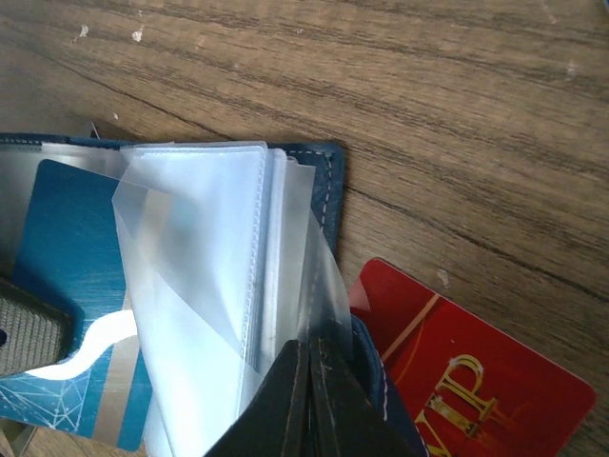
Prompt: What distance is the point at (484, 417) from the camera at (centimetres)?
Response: About 8.2 centimetres from the camera.

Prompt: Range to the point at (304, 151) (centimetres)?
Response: Roughly 10.0 centimetres from the viewpoint.

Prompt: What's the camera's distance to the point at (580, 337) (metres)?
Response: Around 0.075 metres.

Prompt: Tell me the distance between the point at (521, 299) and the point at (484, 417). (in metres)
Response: Looks like 0.028 metres.

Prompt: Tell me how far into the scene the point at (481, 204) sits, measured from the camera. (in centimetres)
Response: Depth: 8.3 centimetres.

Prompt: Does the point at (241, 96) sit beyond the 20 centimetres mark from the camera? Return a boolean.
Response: false

